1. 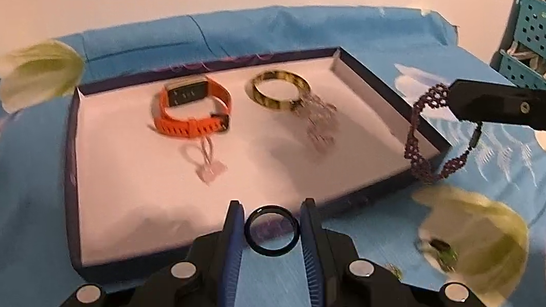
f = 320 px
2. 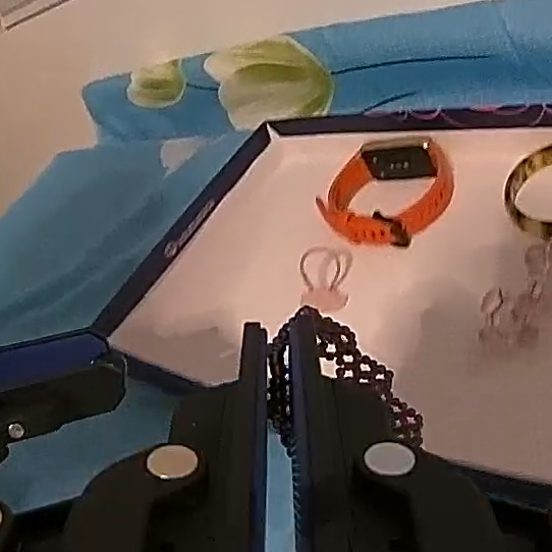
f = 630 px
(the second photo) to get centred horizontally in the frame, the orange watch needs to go left.
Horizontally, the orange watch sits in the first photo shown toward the left.
